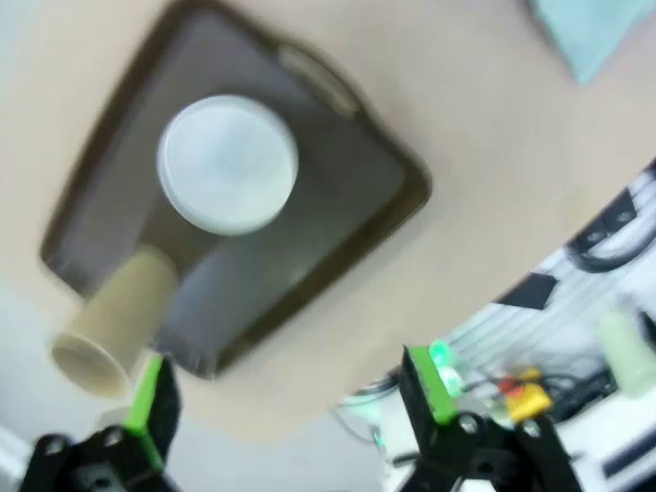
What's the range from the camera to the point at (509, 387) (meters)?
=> 0.660
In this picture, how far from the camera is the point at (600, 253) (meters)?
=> 0.565
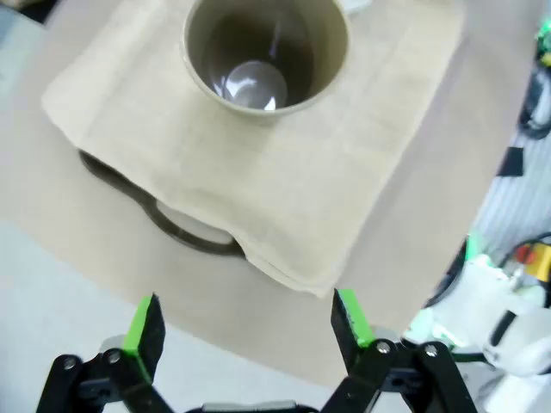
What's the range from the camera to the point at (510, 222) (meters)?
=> 0.519
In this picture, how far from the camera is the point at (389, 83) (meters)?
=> 0.297
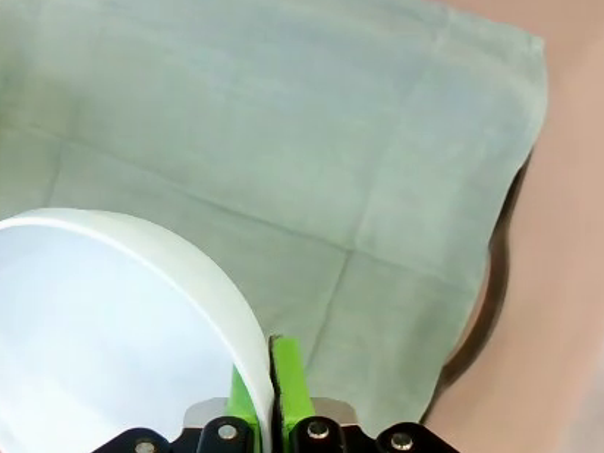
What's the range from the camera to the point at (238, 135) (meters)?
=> 0.348
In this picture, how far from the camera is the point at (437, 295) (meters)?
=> 0.342
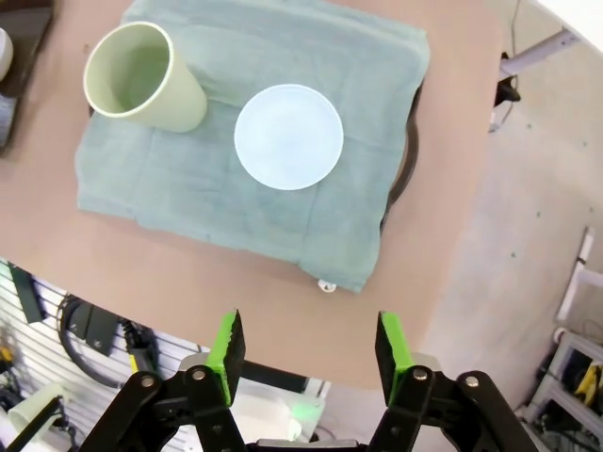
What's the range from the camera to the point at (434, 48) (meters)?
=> 0.392
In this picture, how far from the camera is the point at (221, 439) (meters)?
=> 0.074
